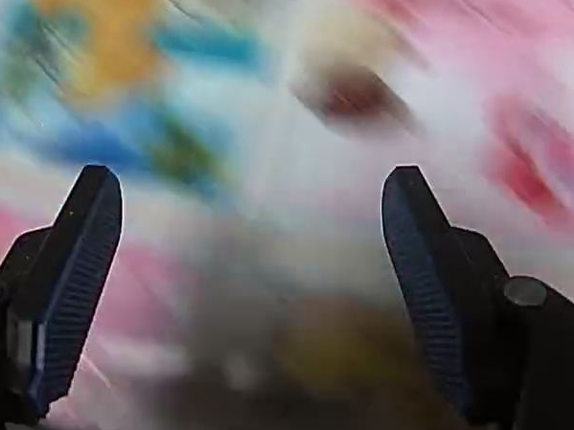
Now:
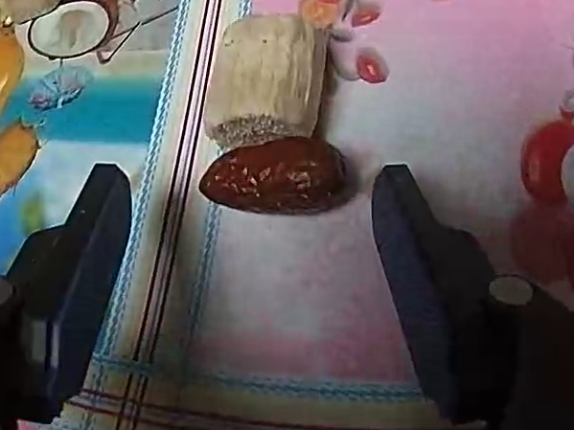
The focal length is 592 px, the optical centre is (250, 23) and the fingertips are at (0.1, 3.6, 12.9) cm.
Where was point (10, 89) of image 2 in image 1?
[144, 23]
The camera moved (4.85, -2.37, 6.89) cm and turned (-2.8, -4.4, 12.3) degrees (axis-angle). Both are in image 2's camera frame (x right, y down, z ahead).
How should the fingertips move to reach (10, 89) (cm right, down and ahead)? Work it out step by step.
Same point in image 1: (144, 23)
Lens distortion: too large to triangulate
Depth ≈ 16.8 cm
Right of the camera ≈ -7.3 cm
Down from the camera ≈ 2.0 cm
From the fingertips = (right, down, depth) - fingertips = (-7.3, 2.0, 16.8) - (0.1, 3.6, 12.9) = (-7.4, -1.6, 3.9) cm
Between the fingers? no
